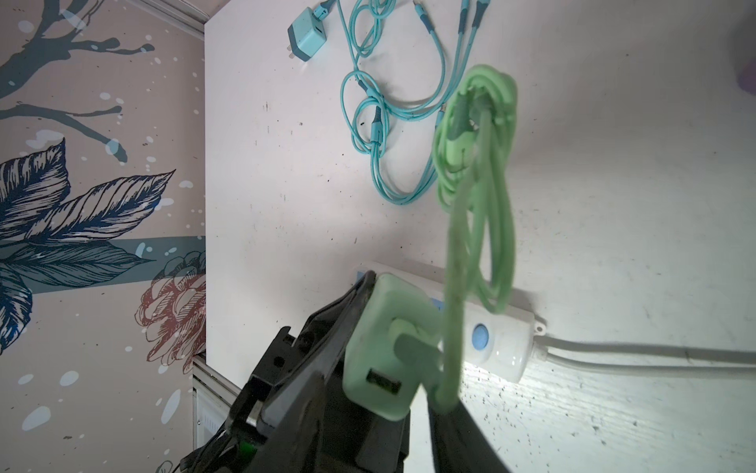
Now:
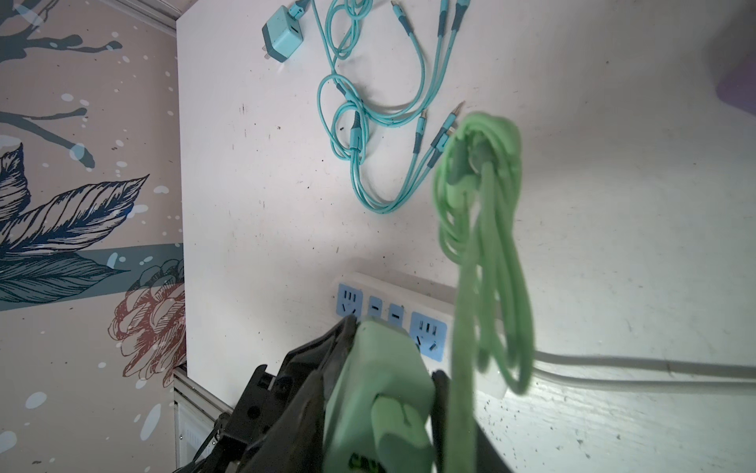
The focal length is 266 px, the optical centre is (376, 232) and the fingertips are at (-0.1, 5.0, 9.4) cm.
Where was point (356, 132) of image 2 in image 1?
[377, 126]
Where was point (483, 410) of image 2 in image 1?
[497, 396]
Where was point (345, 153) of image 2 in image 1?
[365, 147]
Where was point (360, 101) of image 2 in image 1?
[381, 96]
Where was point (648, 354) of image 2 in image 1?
[666, 341]
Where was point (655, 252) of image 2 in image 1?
[673, 240]
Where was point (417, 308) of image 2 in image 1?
[434, 294]
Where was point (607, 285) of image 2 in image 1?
[624, 272]
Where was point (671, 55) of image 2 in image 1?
[687, 47]
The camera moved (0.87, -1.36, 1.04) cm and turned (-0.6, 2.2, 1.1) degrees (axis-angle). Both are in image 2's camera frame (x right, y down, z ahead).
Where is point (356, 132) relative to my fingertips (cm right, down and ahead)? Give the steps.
Same point in image 1: (377, 126)
Lens distortion: small
With the camera's turn undone = (377, 126) rotated by (0.6, -2.2, -1.1) degrees = (365, 123)
Parallax in x = 365 − 356 = 9 px, too small to triangulate
Estimated depth ≈ 28.5 cm
Right of the camera ≈ -2.2 cm
Down from the camera ≈ -10.0 cm
From the fingertips = (right, down, depth) − fingertips = (-2.2, -10.0, 28.5) − (-0.1, 5.0, 9.4) = (-2.1, -15.0, 19.1) cm
Between the fingers? no
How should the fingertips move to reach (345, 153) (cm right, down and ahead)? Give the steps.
Same point in image 1: (365, 147)
Lens distortion: small
With the camera's turn undone = (365, 147) rotated by (0.6, -2.2, -1.1) degrees = (353, 144)
Parallax in y = 144 − 153 = -9 px, too small to triangulate
Estimated depth ≈ 30.9 cm
Right of the camera ≈ -3.7 cm
Down from the camera ≈ -8.6 cm
From the fingertips = (right, down, depth) − fingertips = (-3.7, -8.6, 30.9) − (-0.1, 5.0, 9.4) = (-3.6, -13.6, 21.5) cm
Between the fingers? no
